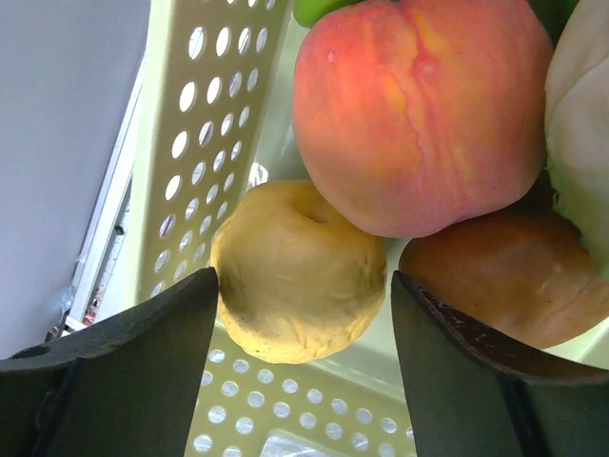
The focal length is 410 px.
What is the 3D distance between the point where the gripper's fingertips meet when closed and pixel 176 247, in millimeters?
50

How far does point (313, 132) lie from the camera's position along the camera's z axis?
119 mm

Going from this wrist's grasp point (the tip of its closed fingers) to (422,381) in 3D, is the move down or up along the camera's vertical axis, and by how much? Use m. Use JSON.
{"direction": "down", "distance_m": 0.020}

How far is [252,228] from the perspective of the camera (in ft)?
0.447

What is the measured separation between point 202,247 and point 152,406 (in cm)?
9.5

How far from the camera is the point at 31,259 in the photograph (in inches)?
10.18

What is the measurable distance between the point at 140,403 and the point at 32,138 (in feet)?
0.529

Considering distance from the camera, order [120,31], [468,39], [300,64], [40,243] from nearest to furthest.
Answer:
[468,39]
[300,64]
[120,31]
[40,243]

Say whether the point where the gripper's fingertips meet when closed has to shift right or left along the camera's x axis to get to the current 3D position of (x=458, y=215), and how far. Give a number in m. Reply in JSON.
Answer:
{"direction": "right", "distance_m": 0.045}

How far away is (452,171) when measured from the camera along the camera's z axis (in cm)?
10.5

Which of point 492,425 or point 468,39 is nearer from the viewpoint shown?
point 492,425

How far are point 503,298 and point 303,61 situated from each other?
9.7 centimetres

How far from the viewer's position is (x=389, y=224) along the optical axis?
0.398 ft

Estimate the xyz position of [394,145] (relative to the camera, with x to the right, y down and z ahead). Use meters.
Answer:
(0.023, -0.022, 0.106)

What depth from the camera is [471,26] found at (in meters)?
0.100

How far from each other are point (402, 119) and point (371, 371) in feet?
0.584

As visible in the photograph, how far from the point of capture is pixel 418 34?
10.2 centimetres

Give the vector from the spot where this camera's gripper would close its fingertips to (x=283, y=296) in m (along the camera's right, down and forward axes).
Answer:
(-0.007, 0.003, -0.017)

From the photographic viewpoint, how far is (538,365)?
0.068 m

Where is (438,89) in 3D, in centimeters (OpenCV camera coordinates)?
(3.3, -3.4, 9.9)

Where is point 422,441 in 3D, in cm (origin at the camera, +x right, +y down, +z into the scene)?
(3.0, 5.3, 10.0)

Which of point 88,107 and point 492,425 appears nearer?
point 492,425

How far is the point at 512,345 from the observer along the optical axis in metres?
0.081

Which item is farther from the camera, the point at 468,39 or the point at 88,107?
the point at 88,107

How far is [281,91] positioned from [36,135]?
0.117m

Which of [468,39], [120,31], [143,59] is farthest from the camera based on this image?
[143,59]
